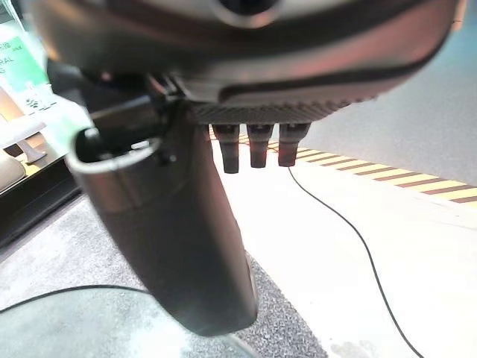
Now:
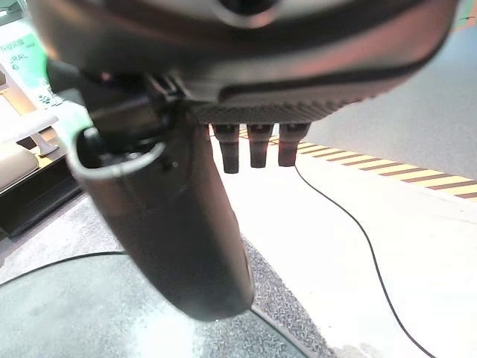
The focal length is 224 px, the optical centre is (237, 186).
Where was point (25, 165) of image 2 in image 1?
[11, 173]
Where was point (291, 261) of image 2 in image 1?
[289, 270]
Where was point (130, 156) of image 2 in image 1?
moved
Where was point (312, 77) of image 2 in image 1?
on the gripper
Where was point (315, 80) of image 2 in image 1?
on the gripper
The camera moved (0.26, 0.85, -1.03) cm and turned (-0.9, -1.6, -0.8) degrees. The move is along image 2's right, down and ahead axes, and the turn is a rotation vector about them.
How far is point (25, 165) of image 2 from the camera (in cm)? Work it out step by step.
Match in image 1: (11, 173)
Lens distortion: small
With the camera's turn undone = (11, 173) rotated by (0.9, 1.6, 0.8) degrees = (23, 167)
Disparity in x = 23 - 25 = -2 px, too small to triangulate
Estimated depth ≈ 89.7 cm
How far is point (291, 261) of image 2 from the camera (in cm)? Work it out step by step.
Match in image 1: (289, 270)
Lens distortion: small
With the camera's turn undone = (289, 270) rotated by (0.9, 1.6, 0.8) degrees = (294, 267)
Disparity in y = 267 - 261 = 6 px, too small to triangulate
Estimated depth ≈ 40.4 cm
